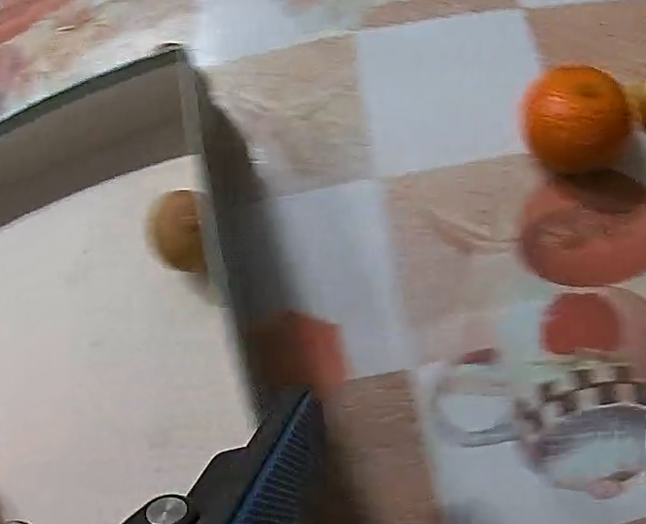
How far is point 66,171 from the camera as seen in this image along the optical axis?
0.718 feet

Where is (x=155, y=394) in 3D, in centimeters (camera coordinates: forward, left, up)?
(18.5, 5.7, -4.3)

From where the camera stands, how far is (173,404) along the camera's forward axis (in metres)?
0.183

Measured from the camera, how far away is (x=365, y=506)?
0.167 metres

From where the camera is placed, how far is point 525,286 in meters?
0.174

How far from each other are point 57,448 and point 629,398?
0.194 meters

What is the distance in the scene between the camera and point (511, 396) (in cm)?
16.6

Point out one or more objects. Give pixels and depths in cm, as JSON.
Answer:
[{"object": "white tray", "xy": [37, 354], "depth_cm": 19.9}]

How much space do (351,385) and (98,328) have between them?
0.092 meters

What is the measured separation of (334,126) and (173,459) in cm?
12.5

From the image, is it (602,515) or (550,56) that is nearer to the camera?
(602,515)

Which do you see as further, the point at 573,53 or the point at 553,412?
the point at 573,53

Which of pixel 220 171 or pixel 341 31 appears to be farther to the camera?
pixel 341 31

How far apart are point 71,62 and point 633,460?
27.3 cm

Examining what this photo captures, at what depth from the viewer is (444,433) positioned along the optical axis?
0.167 metres

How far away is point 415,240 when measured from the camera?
0.608ft

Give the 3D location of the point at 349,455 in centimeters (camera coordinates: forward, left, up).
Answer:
(17.2, -0.6, -5.9)

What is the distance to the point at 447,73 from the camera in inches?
7.88
